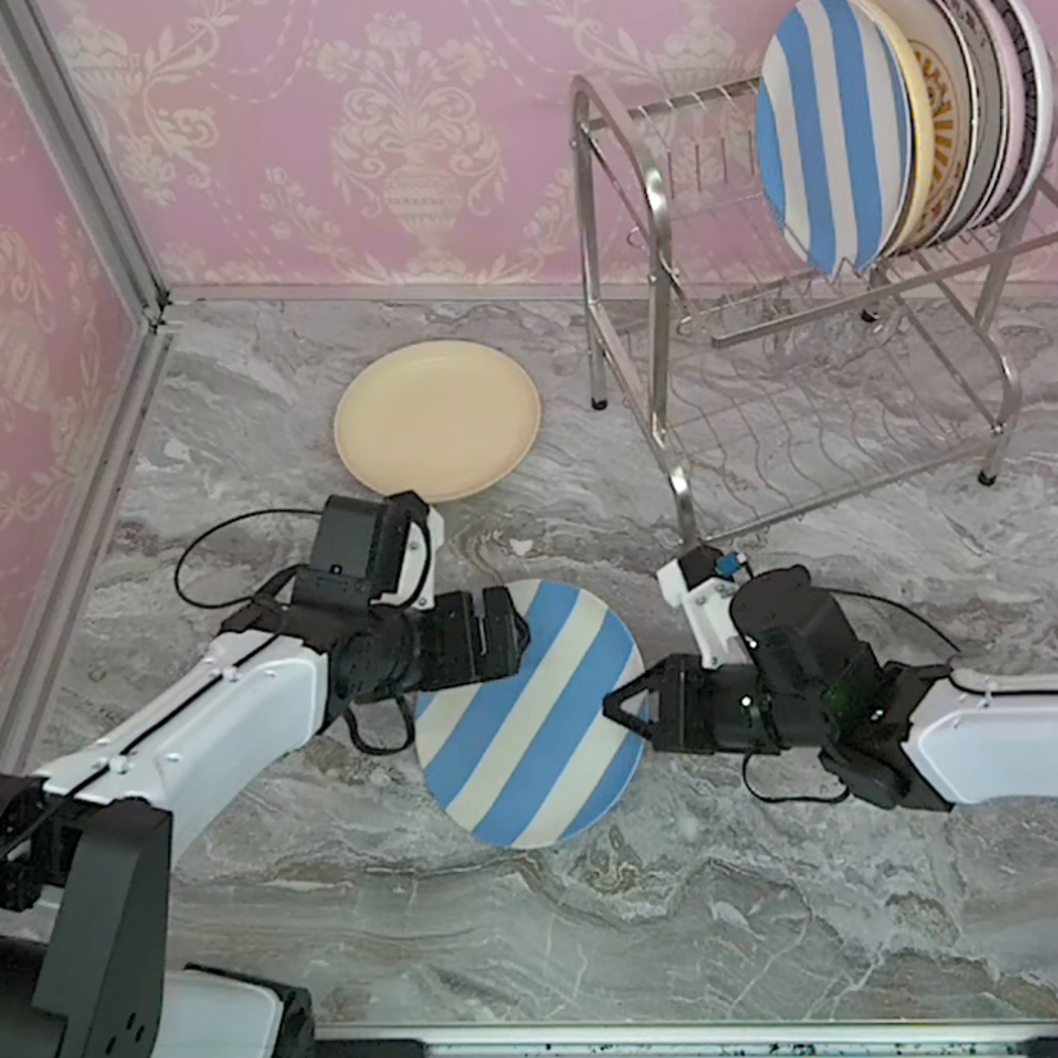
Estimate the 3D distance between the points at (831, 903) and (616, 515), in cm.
38.0
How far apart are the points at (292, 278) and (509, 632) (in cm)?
61.1
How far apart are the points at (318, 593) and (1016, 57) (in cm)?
58.2
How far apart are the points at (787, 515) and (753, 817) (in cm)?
24.8
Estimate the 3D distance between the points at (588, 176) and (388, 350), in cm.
36.5
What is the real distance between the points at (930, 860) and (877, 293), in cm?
43.2
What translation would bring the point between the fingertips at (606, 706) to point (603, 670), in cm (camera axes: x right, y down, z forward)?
-0.3, -2.3, 1.7
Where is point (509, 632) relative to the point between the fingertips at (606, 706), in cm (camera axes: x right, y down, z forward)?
-7.0, -6.4, -3.9
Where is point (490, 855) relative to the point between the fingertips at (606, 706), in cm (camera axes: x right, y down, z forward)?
-8.8, 11.4, -0.2
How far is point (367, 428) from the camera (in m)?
1.11
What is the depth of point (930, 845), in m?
0.86
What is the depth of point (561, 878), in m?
0.85
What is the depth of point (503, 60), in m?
1.05
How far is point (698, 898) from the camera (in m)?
0.84
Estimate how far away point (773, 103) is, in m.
0.90
